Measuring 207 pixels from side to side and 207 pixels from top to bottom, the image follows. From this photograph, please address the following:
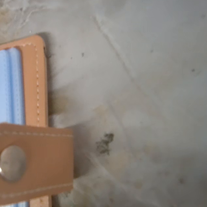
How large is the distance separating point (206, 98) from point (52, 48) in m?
0.062

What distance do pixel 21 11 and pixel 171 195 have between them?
9.9cm

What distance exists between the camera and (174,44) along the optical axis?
9.4 centimetres

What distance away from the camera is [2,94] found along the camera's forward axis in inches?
3.67

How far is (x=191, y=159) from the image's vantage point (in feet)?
0.289

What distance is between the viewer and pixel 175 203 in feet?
0.284

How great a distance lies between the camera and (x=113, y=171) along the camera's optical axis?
3.58 inches

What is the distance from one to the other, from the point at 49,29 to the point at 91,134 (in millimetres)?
49

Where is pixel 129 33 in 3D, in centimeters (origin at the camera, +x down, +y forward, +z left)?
(-2.5, 9.7, -0.8)

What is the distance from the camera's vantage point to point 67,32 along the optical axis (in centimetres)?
10.2

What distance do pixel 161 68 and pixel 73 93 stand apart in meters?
0.034

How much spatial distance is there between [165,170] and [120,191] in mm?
18

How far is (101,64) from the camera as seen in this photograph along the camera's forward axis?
0.097 metres

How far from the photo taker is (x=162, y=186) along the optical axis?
0.088 meters

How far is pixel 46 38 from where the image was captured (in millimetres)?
103

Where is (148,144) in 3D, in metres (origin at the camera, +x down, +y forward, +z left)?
(0.015, 0.091, -0.016)

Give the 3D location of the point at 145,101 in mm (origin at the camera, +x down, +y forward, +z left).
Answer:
(0, 93, -14)
